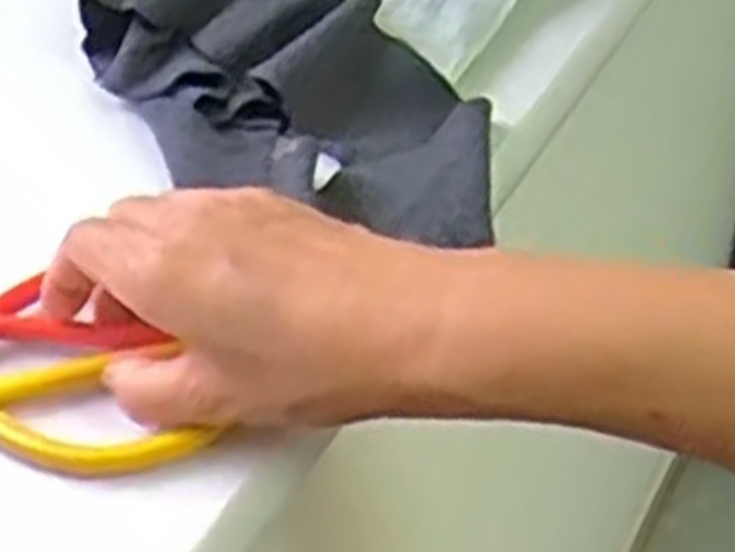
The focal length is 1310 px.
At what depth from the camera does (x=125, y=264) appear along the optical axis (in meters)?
0.408

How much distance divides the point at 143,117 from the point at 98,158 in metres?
0.027

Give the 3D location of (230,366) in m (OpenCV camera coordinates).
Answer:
(-0.042, 0.027, 0.398)

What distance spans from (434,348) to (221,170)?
0.193m

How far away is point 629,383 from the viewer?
37.7 cm

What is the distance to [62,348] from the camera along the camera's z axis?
0.465 metres

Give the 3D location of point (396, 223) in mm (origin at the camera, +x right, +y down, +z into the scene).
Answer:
(12, -21, 540)

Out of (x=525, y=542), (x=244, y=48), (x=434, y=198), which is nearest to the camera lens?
(x=434, y=198)

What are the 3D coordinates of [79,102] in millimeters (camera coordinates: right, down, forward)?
(-133, -80, 596)

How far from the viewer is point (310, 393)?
394 millimetres

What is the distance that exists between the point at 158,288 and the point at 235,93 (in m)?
0.191

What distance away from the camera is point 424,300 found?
387 mm

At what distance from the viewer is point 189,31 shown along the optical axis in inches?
24.00

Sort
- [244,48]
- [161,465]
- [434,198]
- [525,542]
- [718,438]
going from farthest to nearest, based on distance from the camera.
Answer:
[525,542], [244,48], [434,198], [161,465], [718,438]

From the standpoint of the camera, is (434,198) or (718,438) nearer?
(718,438)

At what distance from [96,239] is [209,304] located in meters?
0.053

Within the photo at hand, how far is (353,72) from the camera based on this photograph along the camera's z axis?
571mm

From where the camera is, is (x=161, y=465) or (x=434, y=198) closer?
(x=161, y=465)

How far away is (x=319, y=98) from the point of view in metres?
0.562

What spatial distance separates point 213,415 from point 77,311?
79 mm

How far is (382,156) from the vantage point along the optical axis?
55.9 centimetres

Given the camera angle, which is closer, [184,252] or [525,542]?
[184,252]
